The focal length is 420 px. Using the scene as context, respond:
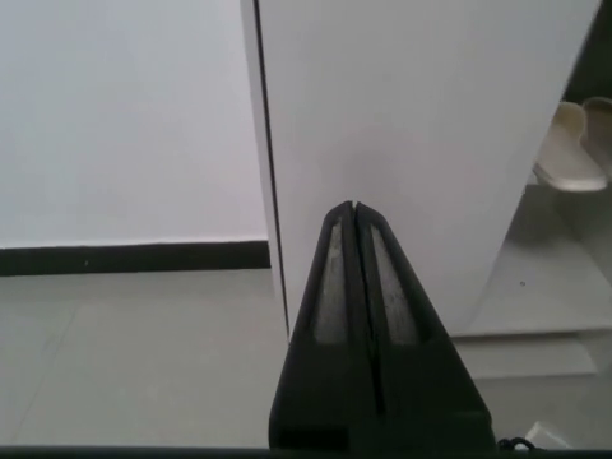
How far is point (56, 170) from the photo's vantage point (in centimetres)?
70.5

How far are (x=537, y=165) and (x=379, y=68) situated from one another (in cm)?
27.5

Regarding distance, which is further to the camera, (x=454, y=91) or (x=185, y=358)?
(x=185, y=358)

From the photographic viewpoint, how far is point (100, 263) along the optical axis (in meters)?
0.831

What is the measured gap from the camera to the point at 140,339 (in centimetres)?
74.6

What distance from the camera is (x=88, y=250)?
81.2cm

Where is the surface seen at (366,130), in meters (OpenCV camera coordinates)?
(0.050, -0.082, 0.350)

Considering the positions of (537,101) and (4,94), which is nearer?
(537,101)

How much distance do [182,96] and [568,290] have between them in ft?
2.121

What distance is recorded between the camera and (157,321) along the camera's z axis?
77.0 centimetres

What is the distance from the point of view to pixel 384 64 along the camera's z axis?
0.313 metres

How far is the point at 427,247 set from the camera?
45.1cm

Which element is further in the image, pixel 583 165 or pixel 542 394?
pixel 542 394

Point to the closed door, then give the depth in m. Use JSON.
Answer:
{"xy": [425, 128], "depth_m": 0.352}

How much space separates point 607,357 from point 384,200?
1.683 feet

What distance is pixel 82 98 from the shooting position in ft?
2.044

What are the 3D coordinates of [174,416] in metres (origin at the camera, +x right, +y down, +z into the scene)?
(-0.203, 0.288, 0.650)

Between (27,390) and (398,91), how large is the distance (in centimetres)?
73.3
